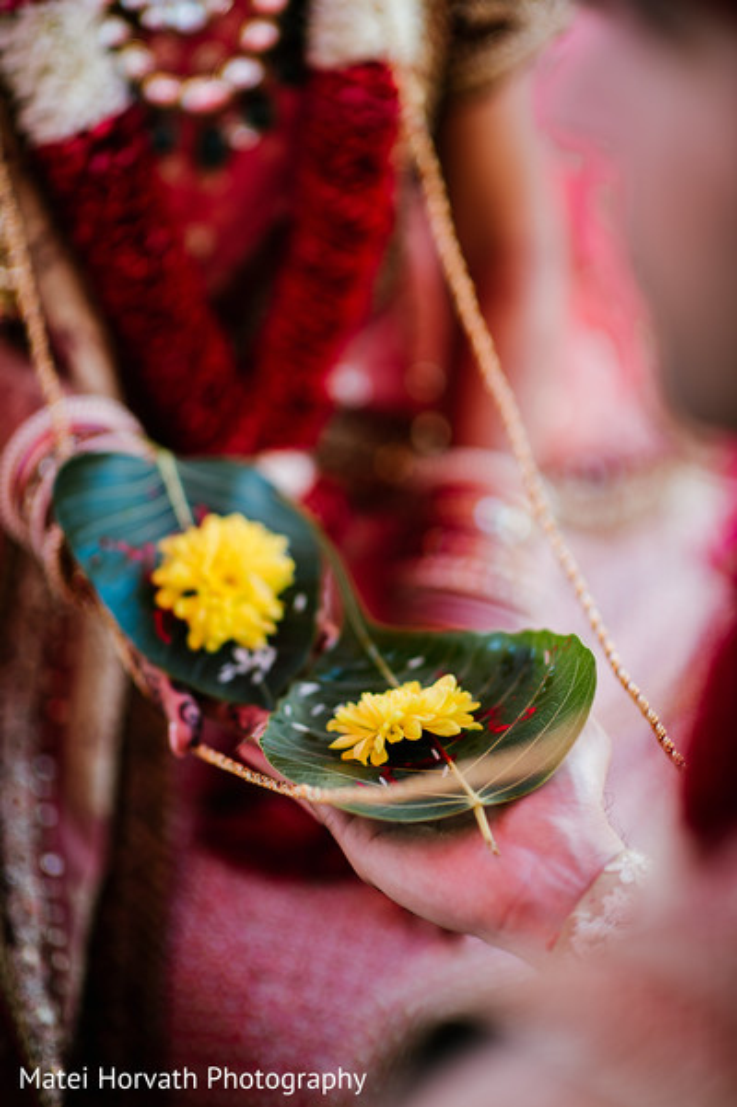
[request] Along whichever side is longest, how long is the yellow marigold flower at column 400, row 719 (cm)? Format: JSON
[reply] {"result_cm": 5.6}
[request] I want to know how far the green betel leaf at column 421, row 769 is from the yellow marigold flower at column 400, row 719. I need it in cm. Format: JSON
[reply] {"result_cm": 2.3}
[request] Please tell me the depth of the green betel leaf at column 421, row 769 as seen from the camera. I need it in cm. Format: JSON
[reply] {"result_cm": 52.4}
